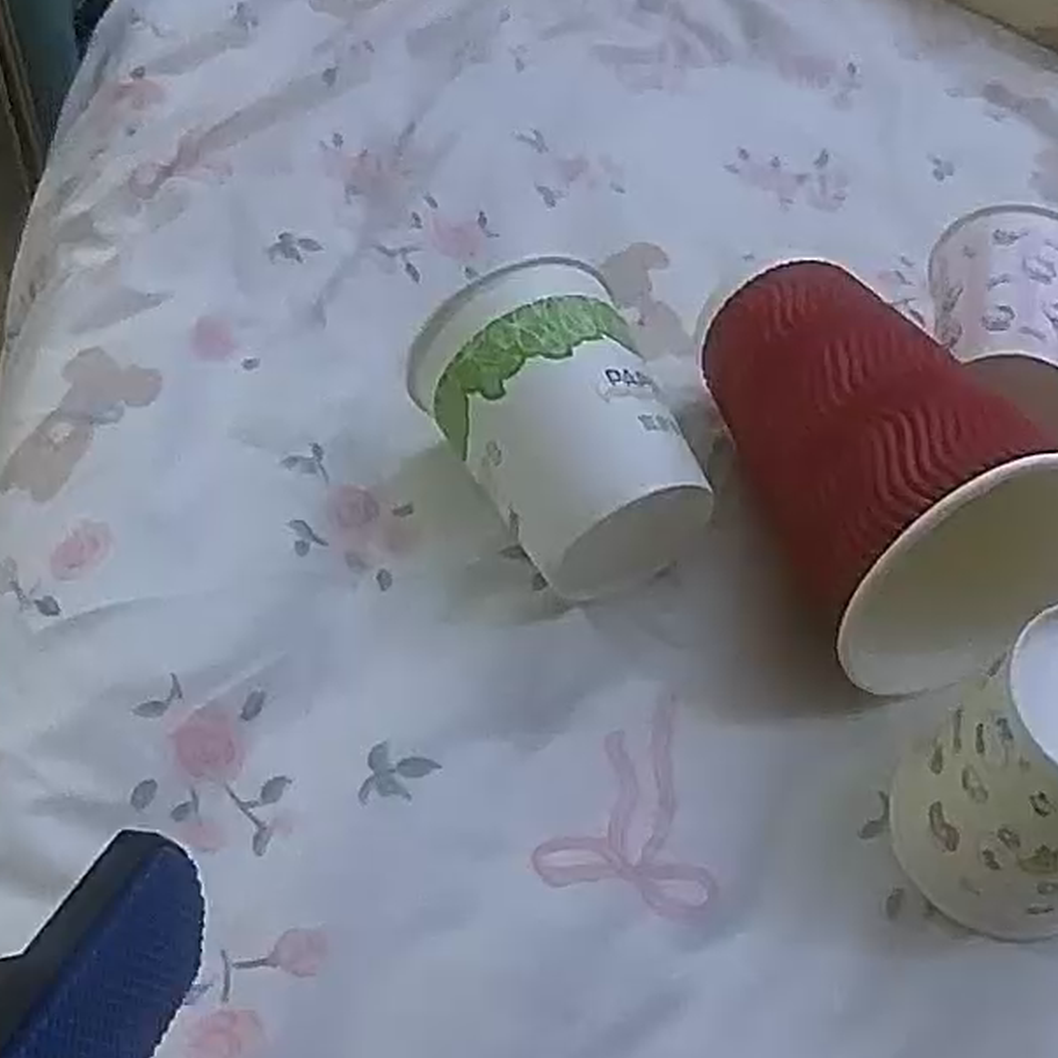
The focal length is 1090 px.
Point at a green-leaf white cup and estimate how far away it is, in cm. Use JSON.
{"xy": [563, 420], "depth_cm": 28.4}
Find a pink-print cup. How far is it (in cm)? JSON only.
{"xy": [1020, 297], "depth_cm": 32.8}
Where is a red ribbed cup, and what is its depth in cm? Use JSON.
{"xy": [876, 463], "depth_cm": 26.9}
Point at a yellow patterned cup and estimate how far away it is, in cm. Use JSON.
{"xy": [1034, 797], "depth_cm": 22.7}
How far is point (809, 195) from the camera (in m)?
0.450
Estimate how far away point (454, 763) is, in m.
0.276
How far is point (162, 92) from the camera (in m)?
0.432
